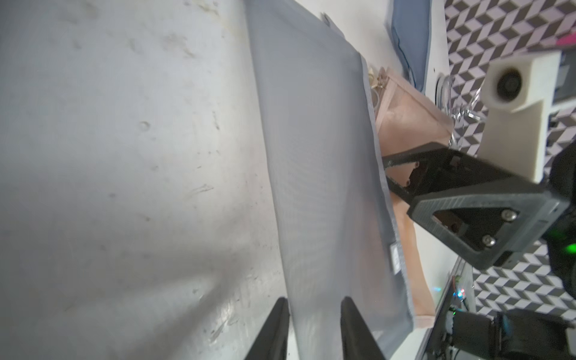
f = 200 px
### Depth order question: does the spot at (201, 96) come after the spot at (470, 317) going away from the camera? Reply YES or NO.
NO

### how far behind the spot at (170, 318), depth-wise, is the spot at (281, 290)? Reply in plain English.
It's 42 millimetres deeper.

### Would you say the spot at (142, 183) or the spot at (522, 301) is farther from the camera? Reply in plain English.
The more distant is the spot at (522, 301).

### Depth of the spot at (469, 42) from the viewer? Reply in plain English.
491 millimetres from the camera.

